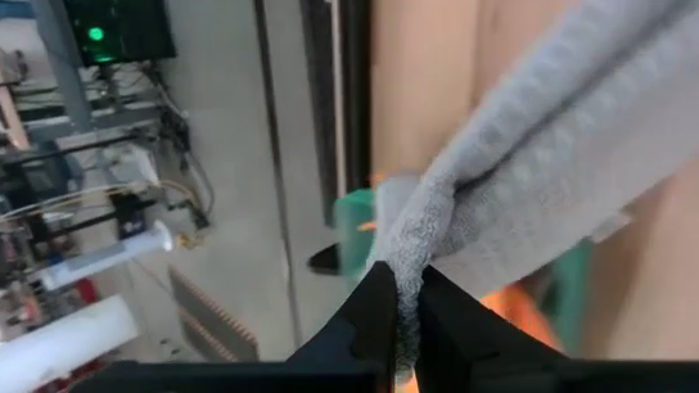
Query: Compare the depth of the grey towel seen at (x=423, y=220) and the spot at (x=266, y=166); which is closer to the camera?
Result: the grey towel seen at (x=423, y=220)
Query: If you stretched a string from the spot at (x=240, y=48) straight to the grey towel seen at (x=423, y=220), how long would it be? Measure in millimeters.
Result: around 2048 mm
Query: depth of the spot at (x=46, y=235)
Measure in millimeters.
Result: around 2696 mm
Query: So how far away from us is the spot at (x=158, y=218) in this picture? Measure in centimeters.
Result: around 356 cm
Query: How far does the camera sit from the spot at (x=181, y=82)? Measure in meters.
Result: around 2.50 m
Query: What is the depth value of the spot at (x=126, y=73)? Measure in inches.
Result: around 104 in
